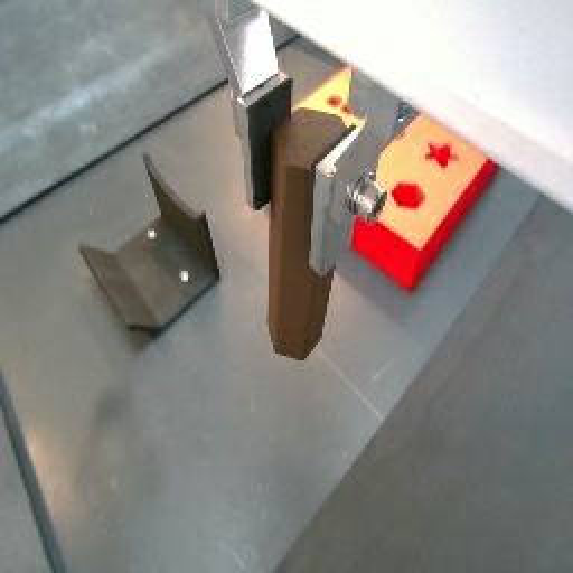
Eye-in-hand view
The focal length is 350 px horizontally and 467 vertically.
(1) Looking at this photo, what's the depth of the point at <323, 135>?
Options: 38 millimeters | 134 millimeters | 58 millimeters | 88 millimeters
Solution: 134 millimeters
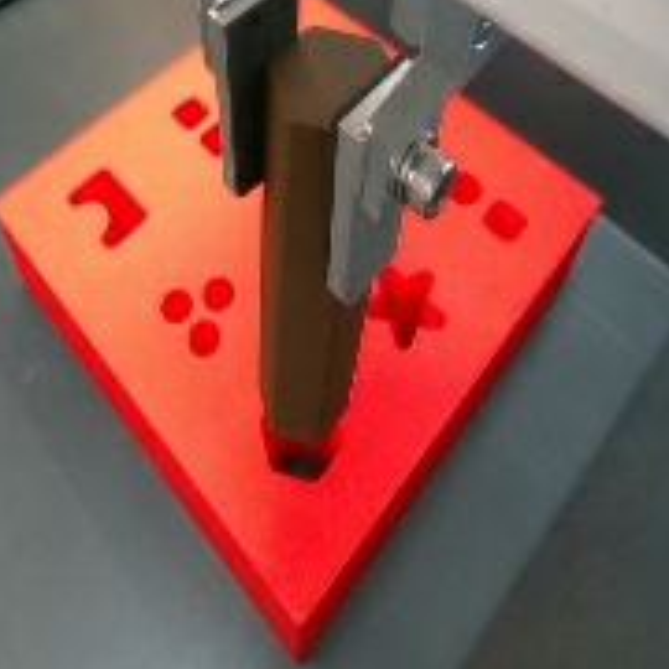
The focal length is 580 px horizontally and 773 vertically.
(2) Looking at this photo, what's the depth of the board at <135, 280>?
Options: 273 millimeters | 400 millimeters | 587 millimeters
Solution: 273 millimeters
